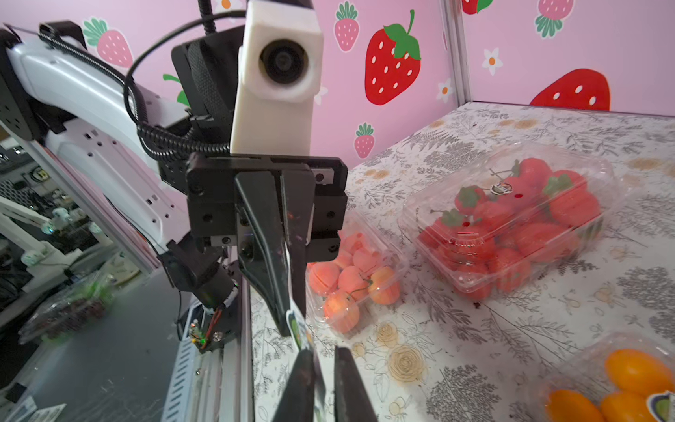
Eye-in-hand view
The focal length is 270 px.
| measured depth of the flowered table at [520, 331] (millimeters) | 278 |
| proximity winner the large peach box at [352, 278] vs the orange box at [623, 393] | orange box |
| the lid label at [501, 188] or the surface at [454, 7] nearer camera | lid label at [501, 188] |
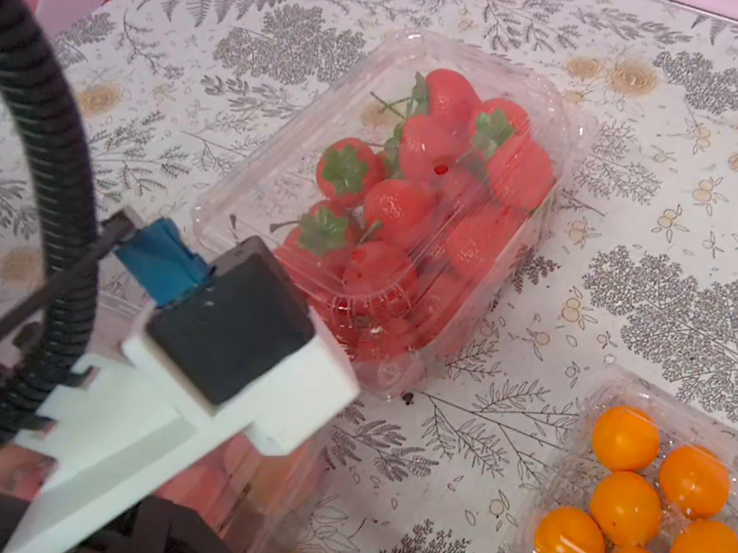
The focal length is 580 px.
| measured depth of the strawberry box at [422, 210] (millimeters) | 332 |
| proximity winner the surface at [367, 172] vs the surface at [391, 483] | surface at [391, 483] |
| the surface at [652, 283] or the surface at [257, 257] nearer camera | surface at [257, 257] |
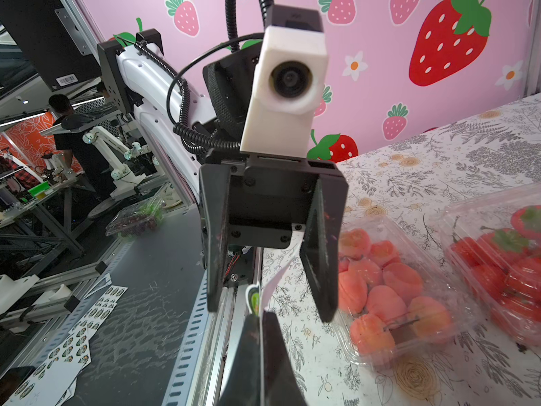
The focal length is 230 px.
| measured depth of the large peach-pink punnet at [392, 292] (millimeters) | 284 |
| proximity winner the surface at [345, 153] vs the surface at [89, 312] | surface at [89, 312] |
| the surface at [160, 377] or the surface at [351, 158] nearer camera | surface at [160, 377] |
